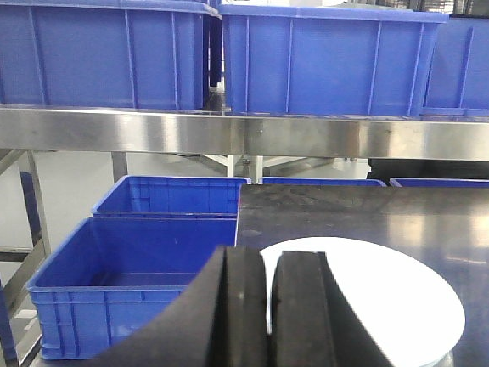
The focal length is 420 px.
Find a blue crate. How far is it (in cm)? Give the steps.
Pixel: (305, 59)
Edges: (225, 58), (429, 64)
Size in pixels = √((429 - 225)² + (64 - 58)²) = 204 px
Real size ≈ 31.2 cm
Distance from the camera = focal length × real size / size in pixels = 420 × 31.2 / 204 = 64.2 cm
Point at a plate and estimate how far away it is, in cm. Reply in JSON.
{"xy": [410, 310], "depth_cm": 35.9}
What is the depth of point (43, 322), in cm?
86.3
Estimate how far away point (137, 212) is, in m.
1.22
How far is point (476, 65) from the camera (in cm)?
74.1
